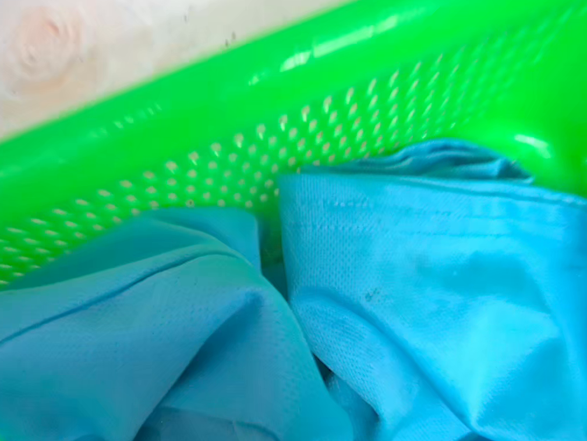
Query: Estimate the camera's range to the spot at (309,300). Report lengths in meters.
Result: 0.145 meters
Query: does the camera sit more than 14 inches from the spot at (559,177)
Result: No
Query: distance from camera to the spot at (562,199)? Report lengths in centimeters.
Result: 17.3 centimeters
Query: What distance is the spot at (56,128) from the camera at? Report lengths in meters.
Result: 0.100 meters
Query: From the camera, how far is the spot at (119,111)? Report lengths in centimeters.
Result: 10.2 centimeters
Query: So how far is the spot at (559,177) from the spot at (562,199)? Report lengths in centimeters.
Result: 3.3 centimeters
